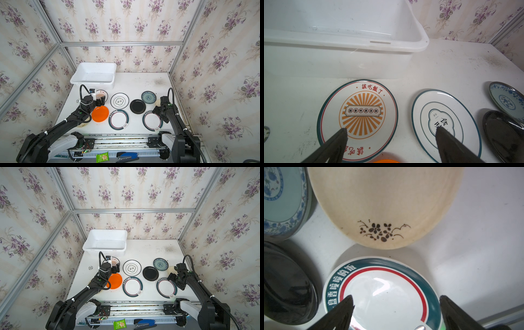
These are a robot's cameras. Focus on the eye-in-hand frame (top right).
The sunburst plate at 362,110 is located 15.8 cm from the end effector's fingertips.
From the end effector fingertips to the emblem plate at 447,107 it is 24.5 cm.
